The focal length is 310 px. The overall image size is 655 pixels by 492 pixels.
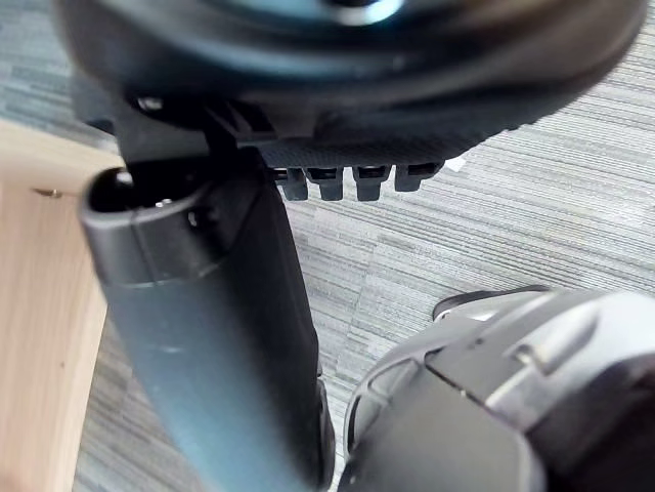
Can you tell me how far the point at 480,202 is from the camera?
0.575 meters

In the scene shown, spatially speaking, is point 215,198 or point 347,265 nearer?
point 215,198

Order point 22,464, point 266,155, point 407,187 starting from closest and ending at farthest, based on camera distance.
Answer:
1. point 266,155
2. point 407,187
3. point 22,464

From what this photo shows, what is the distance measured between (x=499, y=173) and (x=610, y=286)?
261 millimetres

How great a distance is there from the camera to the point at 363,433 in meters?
0.108

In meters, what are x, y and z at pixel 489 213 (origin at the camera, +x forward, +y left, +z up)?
(0.571, -0.287, 0.065)

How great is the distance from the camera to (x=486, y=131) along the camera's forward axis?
0.062 metres

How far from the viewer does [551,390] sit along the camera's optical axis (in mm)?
92

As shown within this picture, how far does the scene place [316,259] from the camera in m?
0.668

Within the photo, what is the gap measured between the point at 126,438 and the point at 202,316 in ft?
3.480

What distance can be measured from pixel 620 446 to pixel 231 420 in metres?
0.093

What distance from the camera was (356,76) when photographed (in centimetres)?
4.5

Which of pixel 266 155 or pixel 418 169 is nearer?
pixel 266 155

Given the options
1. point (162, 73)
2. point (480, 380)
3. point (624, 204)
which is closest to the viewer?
point (162, 73)

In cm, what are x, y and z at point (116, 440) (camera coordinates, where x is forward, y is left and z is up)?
(83.5, 59.1, -51.8)

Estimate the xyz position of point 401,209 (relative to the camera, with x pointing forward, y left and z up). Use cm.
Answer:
(61.6, -13.5, 7.9)

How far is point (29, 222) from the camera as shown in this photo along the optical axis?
32.02 inches

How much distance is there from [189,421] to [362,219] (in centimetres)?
59.3

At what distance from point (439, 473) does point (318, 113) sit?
0.292 feet

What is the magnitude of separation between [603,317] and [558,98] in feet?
0.331

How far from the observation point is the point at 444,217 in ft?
1.944

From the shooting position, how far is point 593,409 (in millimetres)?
85
